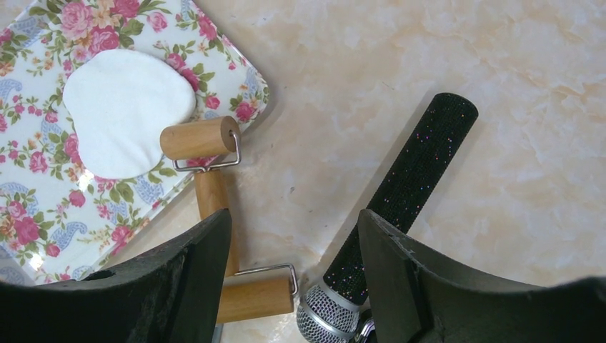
Splitting the image down the middle, would the left piece hold less or more of the wooden roller located at (201, 138) than the right piece?
More
In a Cartesian frame with y pointing up over the image, would subtracting the y of the black microphone located at (333, 299) from the y of the wooden roller located at (201, 138) give a positive or negative number?
Positive
